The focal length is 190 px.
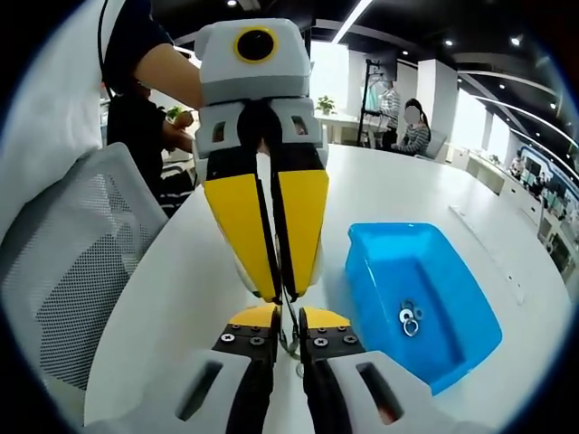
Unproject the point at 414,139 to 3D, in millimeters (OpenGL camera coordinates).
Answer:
(1337, 875, -1611)

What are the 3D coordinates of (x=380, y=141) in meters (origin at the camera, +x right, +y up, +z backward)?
(1.091, 0.965, -2.005)

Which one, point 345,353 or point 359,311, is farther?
point 359,311

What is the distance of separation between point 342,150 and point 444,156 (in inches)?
150.61

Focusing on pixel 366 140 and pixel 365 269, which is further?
pixel 366 140

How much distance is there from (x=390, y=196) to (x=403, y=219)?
8.0 cm

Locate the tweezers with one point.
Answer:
(290, 342)

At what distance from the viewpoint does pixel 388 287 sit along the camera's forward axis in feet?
0.577

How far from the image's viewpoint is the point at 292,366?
0.381ft

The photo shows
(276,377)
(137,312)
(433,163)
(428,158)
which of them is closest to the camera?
(276,377)

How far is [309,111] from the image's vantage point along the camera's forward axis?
0.110 meters

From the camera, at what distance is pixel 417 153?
1.675m

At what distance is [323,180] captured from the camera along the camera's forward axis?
7.7cm

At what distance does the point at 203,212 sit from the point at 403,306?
30.4 centimetres

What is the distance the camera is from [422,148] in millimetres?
1598

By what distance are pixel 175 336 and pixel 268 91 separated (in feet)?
0.694

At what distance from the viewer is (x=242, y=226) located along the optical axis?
0.210 ft

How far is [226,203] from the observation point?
68mm
